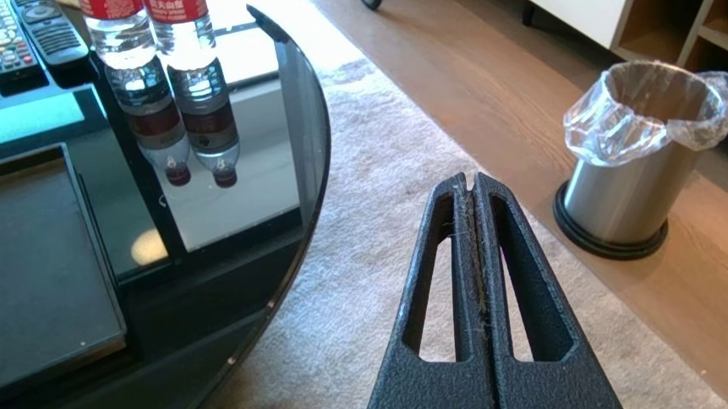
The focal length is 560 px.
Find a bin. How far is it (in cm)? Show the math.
Position in the image: (611, 204)
Opposite edges: (575, 242), (680, 68)
Size in pixels = sqrt((680 - 575)^2 + (242 - 68)^2) = 203 px
True size: about 36.1 cm
Depth = focal length * true size / size in pixels = 560 * 36.1 / 203 = 99.6 cm
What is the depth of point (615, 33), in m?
1.36
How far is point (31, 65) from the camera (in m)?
0.60
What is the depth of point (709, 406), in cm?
86.3
